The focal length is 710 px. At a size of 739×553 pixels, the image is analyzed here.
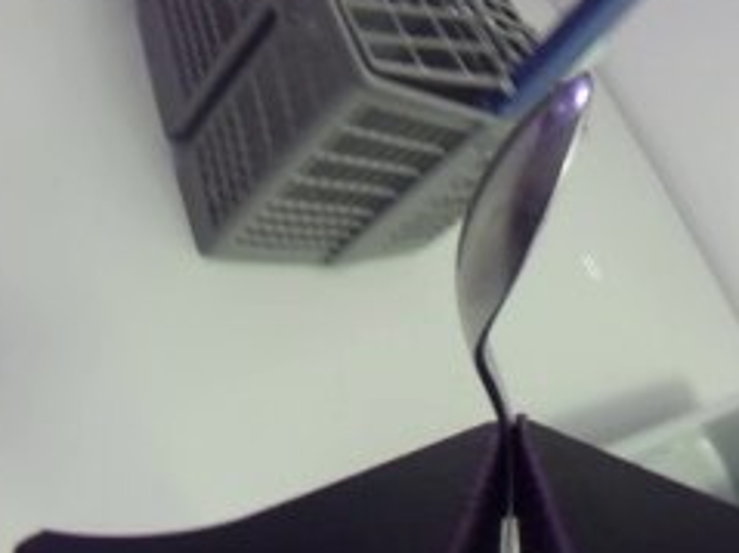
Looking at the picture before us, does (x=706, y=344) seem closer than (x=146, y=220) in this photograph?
No

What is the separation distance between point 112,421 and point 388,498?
0.191 m

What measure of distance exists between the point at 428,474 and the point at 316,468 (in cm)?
20.8

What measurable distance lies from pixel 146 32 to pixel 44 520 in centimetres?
23.6

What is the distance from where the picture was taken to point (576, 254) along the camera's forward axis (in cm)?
51.1

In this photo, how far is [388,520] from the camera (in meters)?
0.063

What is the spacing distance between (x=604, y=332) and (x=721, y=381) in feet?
0.579

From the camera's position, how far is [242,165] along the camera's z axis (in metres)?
0.269

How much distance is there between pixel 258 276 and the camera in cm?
31.0

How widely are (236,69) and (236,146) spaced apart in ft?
0.101

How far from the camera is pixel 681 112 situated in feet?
2.337

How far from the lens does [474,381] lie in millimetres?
362

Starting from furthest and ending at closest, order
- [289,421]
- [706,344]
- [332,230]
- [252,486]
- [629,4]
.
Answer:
[706,344]
[332,230]
[289,421]
[252,486]
[629,4]

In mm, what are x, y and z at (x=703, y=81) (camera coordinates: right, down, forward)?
(362, -217, 691)

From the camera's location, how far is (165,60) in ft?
1.024

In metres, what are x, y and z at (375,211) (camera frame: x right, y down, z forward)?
(0.002, -0.029, 0.310)

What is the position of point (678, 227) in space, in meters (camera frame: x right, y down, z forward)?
(0.325, -0.052, 0.692)

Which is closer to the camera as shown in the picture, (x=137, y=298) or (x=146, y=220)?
(x=137, y=298)

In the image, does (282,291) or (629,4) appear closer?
(629,4)

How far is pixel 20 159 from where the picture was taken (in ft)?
0.844

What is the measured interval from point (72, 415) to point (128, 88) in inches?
6.37

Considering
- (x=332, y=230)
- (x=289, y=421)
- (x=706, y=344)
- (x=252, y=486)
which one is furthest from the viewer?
(x=706, y=344)

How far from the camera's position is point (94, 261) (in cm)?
26.0
